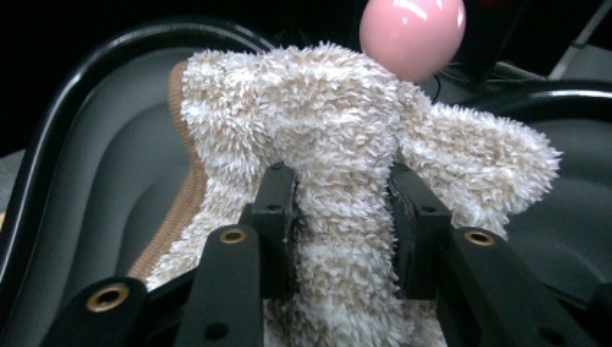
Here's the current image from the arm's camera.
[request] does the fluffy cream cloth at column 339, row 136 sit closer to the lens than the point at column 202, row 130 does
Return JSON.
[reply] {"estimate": true}
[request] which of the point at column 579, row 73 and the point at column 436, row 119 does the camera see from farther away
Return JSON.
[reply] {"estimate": "point at column 579, row 73"}
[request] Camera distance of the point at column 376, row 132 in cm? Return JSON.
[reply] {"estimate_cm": 11.0}
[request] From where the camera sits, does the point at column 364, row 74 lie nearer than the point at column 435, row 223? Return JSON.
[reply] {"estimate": false}
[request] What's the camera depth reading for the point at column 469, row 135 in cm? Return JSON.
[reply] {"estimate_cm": 12.6}
